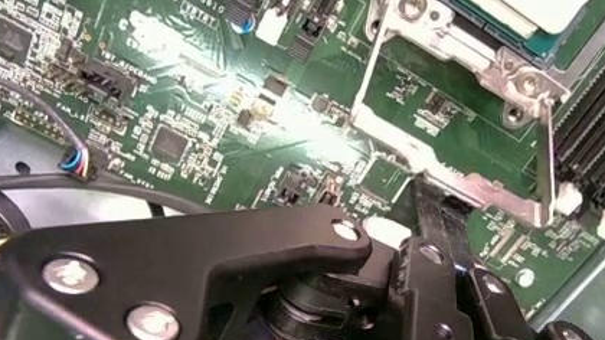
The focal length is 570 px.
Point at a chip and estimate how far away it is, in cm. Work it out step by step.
Position in the image: (10, 41)
Edge pixels: (5, 58), (17, 24)
Size in pixels = sqrt((17 - 5)**2 + (58 - 24)**2) = 36 px
Actual size ~ 1.2 cm
Distance from the camera = focal length * actual size / size in pixels = 570 * 1.2 / 36 = 19.0 cm
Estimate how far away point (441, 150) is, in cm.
20.8
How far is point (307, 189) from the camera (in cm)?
21.6
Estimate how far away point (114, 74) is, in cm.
19.3
